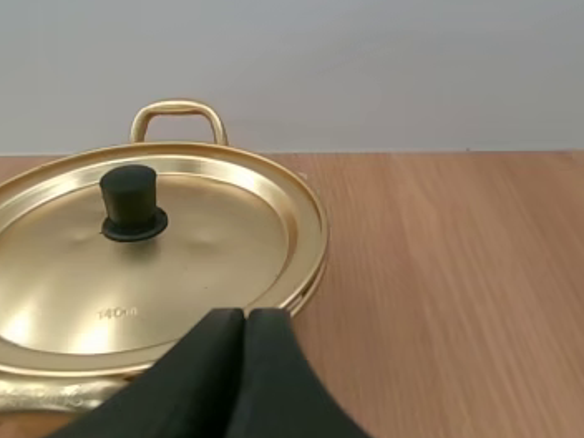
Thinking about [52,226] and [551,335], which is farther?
[551,335]

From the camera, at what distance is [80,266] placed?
0.842 ft

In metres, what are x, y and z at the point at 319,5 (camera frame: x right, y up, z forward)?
(0.019, 0.148, 0.439)

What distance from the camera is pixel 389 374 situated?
1.017 feet

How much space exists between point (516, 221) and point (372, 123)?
5.35 inches

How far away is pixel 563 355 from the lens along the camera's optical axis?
1.034ft

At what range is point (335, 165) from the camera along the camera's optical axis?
0.485m

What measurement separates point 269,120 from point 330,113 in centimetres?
4.7

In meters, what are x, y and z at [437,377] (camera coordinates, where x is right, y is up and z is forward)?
(0.069, -0.074, 0.307)

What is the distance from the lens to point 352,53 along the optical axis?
18.06 inches

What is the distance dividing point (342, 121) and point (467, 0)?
4.97 inches

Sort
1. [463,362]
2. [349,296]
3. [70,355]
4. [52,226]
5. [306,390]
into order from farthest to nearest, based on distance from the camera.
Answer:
[349,296] → [463,362] → [52,226] → [70,355] → [306,390]

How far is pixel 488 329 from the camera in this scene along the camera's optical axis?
13.10 inches

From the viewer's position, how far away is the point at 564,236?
1.312 feet

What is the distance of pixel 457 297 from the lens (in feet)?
1.161

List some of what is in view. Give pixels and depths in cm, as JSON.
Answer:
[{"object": "black knob", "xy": [130, 204], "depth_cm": 25.9}]

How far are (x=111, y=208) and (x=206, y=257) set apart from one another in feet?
0.140

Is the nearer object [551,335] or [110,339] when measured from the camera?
[110,339]
